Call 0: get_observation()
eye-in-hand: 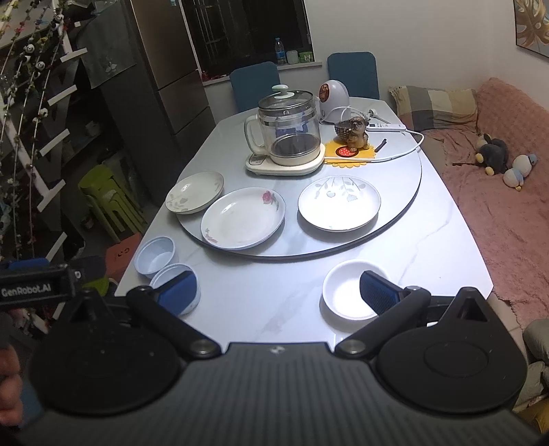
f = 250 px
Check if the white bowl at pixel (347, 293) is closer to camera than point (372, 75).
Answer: Yes.
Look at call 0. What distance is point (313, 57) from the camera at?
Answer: Approximately 167 cm.
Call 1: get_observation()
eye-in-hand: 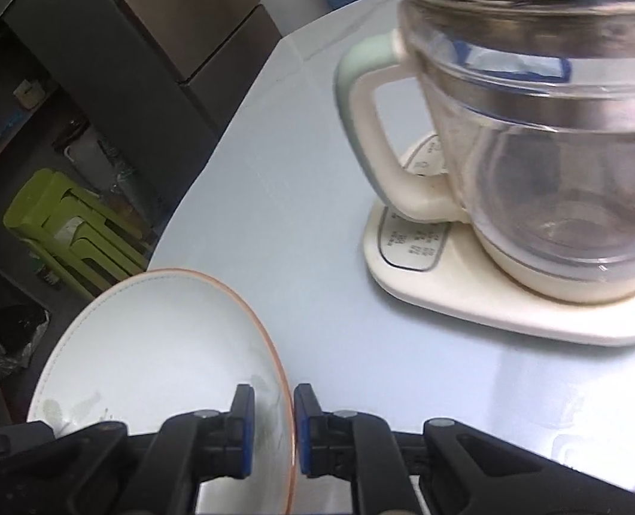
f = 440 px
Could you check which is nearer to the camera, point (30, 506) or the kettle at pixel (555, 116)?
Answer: Point (30, 506) is closer.
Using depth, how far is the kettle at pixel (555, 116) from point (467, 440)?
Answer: Roughly 13 cm in a straight line.
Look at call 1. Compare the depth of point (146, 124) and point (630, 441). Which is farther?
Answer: Point (146, 124) is deeper.
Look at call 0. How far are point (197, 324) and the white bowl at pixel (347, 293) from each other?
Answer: It comes to 29 cm.
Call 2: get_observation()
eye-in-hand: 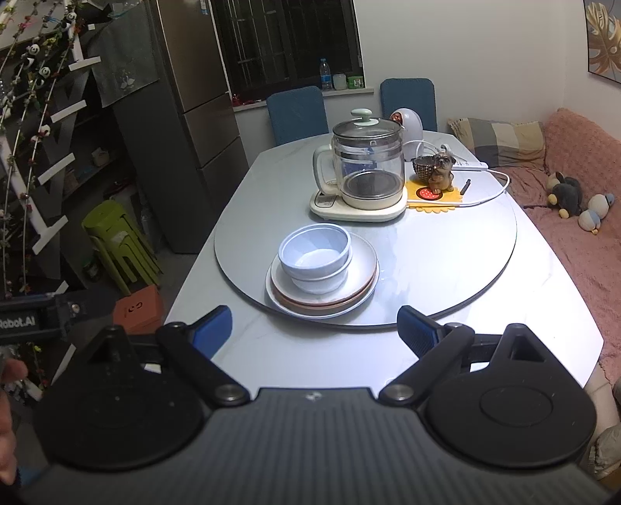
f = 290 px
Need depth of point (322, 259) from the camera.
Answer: Somewhere near 52 cm.
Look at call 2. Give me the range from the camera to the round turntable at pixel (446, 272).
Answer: Close to 50 cm.
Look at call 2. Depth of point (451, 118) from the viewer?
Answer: About 171 cm from the camera.
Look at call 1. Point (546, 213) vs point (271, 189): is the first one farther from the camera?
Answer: No.
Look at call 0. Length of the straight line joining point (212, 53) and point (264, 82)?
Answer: ~57 cm
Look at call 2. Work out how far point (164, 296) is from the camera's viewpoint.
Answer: 171 cm.
